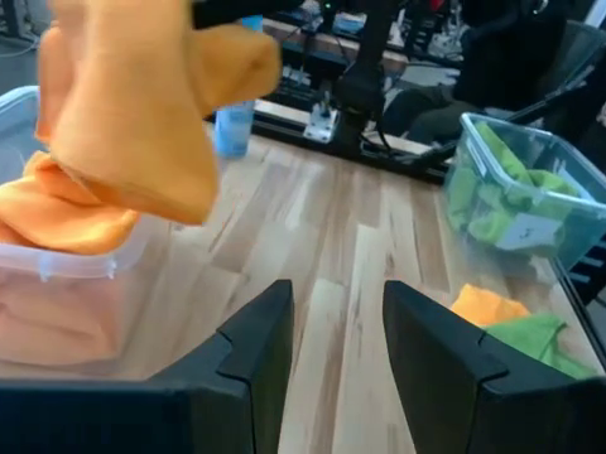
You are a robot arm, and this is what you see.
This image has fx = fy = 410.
**Question:** Please estimate how far pixel [236, 174] lies from pixel [91, 317]. Use centimeters. Return JSON.
**Answer:** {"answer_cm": 40.0}

**Question:** If I drew a straight line from pixel [479, 119] to pixel [111, 351], how long would it be, in centimeters? Return JSON.
**Answer:** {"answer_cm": 63.8}

**Question:** Please tell me the depth of pixel [460, 411] as seen from the camera. Use centimeters. Return JSON.
**Answer:** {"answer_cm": 6.4}

**Question:** Which one's further back, pixel [479, 119] or pixel [374, 279]? Return JSON.
**Answer:** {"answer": "pixel [479, 119]"}

